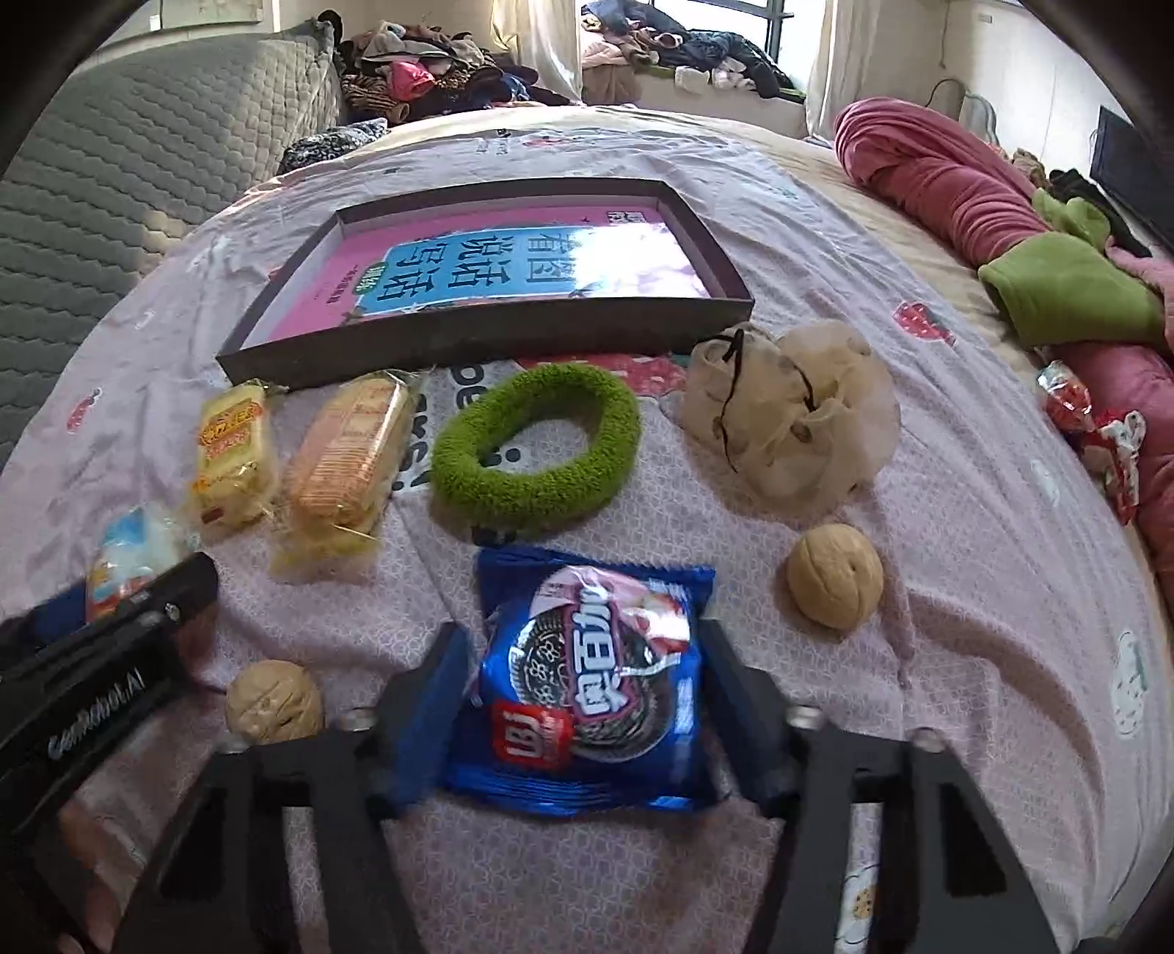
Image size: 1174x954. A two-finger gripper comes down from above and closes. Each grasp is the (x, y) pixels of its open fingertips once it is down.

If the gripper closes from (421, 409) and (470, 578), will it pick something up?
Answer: No

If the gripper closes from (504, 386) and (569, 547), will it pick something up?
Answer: Yes

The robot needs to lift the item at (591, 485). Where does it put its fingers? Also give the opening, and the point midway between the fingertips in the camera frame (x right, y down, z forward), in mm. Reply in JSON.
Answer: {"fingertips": [[421, 467], [655, 441]], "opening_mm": 90, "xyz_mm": [-17, -23, 167]}

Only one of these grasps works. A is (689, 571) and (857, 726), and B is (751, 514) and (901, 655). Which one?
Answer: B

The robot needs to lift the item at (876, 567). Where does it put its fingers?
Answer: [[774, 522], [883, 647]]

